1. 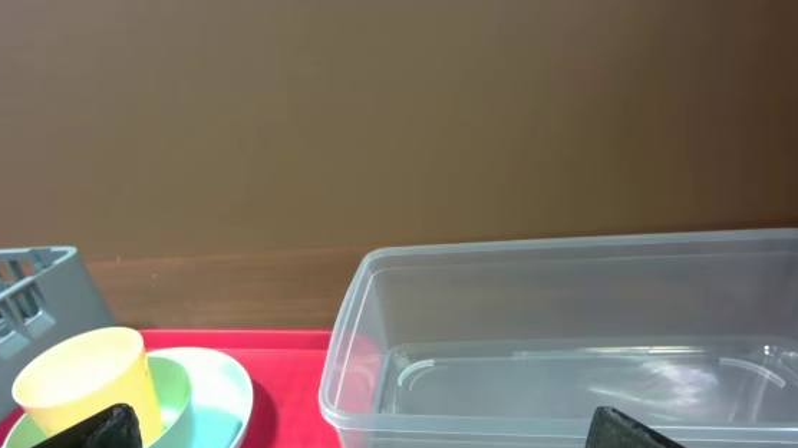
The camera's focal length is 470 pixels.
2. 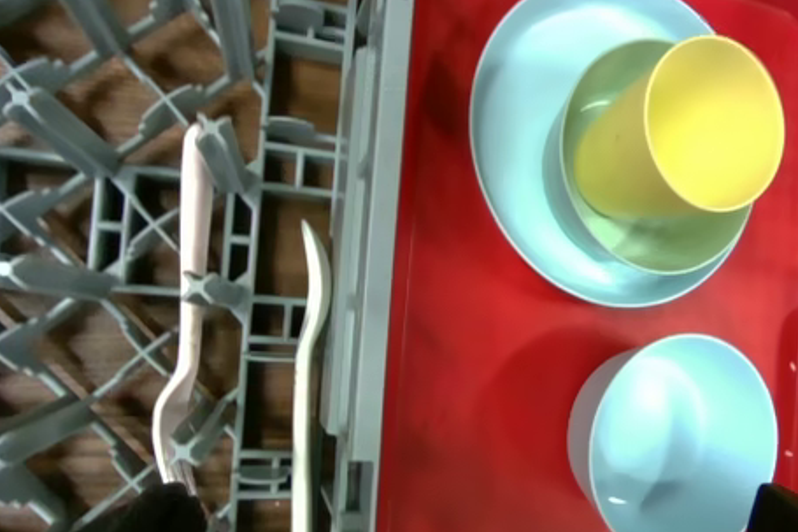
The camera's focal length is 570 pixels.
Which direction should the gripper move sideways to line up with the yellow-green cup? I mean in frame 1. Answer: Left
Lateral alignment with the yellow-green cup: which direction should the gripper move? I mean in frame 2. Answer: Right
